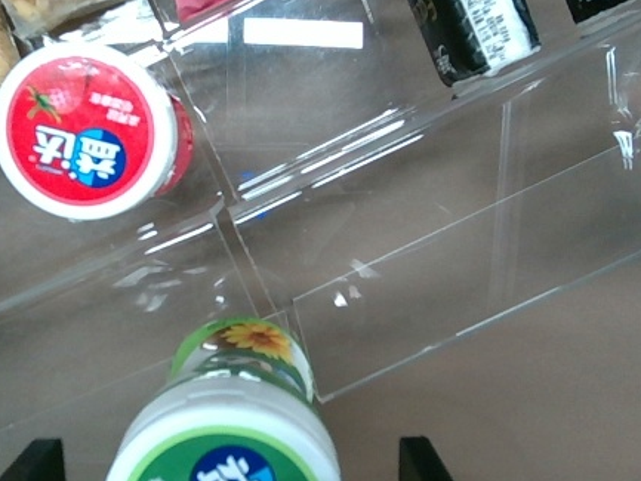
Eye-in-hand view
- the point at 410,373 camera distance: 14.5 inches
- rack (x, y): 400,210
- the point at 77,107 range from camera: 6.6 inches
